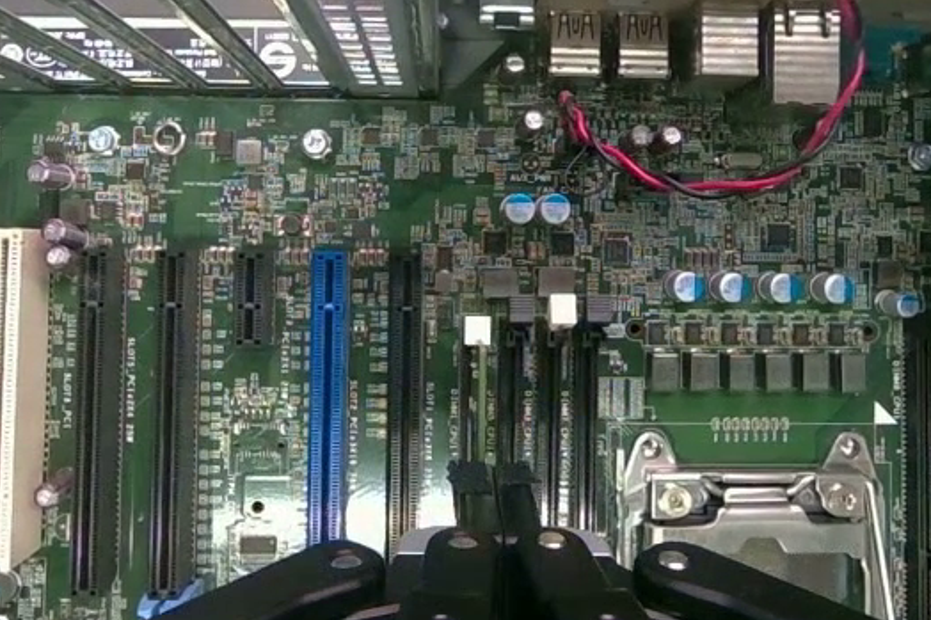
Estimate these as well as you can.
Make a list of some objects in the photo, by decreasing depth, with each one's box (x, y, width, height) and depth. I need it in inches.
cylindrical capacitor: [874, 290, 50, 30]; 7.6 in
black memory slot: [387, 254, 38, 302]; 7.4 in
cylindrical capacitor: [808, 274, 43, 30]; 7.4 in
cylindrical capacitor: [757, 272, 37, 32]; 7.4 in
cylindrical capacitor: [709, 270, 37, 34]; 7.4 in
cylindrical capacitor: [501, 194, 36, 32]; 7.4 in
cylindrical capacitor: [663, 270, 37, 34]; 7.3 in
black memory slot: [71, 247, 53, 348]; 7.3 in
blue expansion slot: [307, 249, 43, 296]; 7.3 in
black memory slot: [149, 250, 48, 347]; 7.3 in
cylindrical capacitor: [27, 158, 49, 32]; 7.1 in
cylindrical capacitor: [43, 219, 48, 31]; 7.1 in

